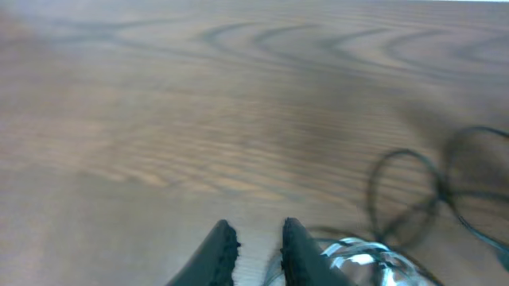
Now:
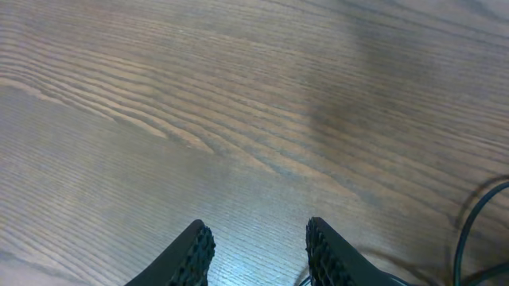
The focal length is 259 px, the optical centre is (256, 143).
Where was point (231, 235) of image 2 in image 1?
[189, 250]
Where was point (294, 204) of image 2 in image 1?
[237, 214]
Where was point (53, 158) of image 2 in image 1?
[18, 216]
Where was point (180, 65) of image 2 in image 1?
[134, 120]
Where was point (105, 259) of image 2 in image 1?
out of view
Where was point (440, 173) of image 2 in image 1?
[340, 170]
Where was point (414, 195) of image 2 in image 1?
[325, 189]
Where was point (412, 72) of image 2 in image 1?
[309, 102]
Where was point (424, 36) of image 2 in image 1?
[313, 77]
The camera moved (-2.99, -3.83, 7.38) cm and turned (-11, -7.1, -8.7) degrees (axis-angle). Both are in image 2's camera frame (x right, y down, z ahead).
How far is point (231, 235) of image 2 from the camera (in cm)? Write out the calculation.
Match in image 1: (189, 250)
Lens distortion: small
Without the rotation = (189, 250) rotated by (11, 7.1, 8.7) degrees = (214, 186)
Shift in y = 186 - 235 = -49 px
Pixels from centre = 186 - 143 = 43 px
Depth = (focal length × move down - pixels from centre × move ahead) / shift = (259 × (-3.83) - 43 × 7.38) / (-49) = (-991.97 - 317.34) / (-49) = -1309.31 / (-49) = 26.7 cm
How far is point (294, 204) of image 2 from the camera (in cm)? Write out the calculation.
Match in image 1: (237, 214)
Lens distortion: small
Without the rotation = (237, 214) rotated by (11, 7.1, 8.7) degrees = (263, 161)
Shift in y = 161 - 204 = -43 px
Pixels from centre = 161 - 143 = 18 px
Depth = (focal length × move down - pixels from centre × move ahead) / shift = (259 × (-3.83) - 18 × 7.38) / (-43) = (-991.97 - 132.84) / (-43) = -1124.81 / (-43) = 26.2 cm
